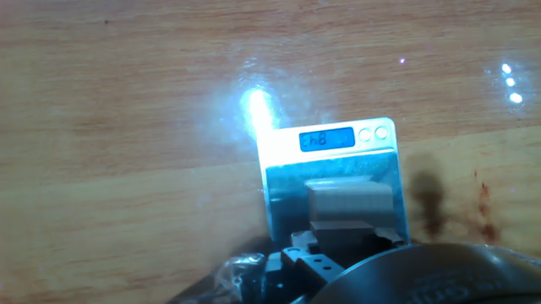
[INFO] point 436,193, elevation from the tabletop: 0 mm
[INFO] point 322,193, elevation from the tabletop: 68 mm
